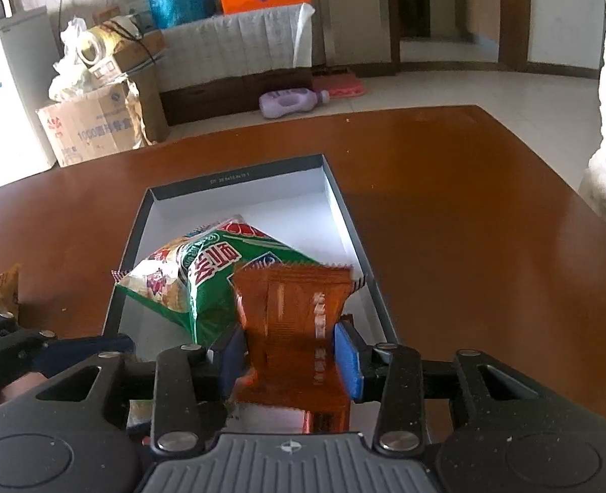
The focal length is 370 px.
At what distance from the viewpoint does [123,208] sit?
40.3 centimetres

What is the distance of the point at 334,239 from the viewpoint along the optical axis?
0.313 m

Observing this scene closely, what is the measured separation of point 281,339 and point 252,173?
0.236 meters

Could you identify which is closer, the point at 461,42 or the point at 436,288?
the point at 436,288

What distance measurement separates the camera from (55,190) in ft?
1.554

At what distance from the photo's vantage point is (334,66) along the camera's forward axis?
2.049 metres

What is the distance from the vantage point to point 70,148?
1465 mm

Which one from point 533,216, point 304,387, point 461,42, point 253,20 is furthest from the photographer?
point 461,42

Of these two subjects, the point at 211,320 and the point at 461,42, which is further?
the point at 461,42

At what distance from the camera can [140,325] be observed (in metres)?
0.259

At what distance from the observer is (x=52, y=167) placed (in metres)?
1.695

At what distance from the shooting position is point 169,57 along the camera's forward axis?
1590mm

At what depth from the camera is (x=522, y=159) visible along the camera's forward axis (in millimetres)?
392

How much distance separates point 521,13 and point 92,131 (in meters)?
2.716

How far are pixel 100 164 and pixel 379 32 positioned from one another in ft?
6.577

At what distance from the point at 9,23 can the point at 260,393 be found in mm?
2126

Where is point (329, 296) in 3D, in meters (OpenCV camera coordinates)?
(0.011, 0.020, 0.150)

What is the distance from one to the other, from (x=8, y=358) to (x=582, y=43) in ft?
11.072

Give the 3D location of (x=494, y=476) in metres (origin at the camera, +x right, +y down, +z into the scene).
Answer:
(0.029, 0.035, 0.044)

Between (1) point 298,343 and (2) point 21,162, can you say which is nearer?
(1) point 298,343

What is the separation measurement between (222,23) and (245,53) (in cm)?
19.2

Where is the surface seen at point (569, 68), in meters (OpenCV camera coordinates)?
(2.080, -1.338, 2.105)

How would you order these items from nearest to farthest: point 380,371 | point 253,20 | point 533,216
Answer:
point 380,371, point 533,216, point 253,20
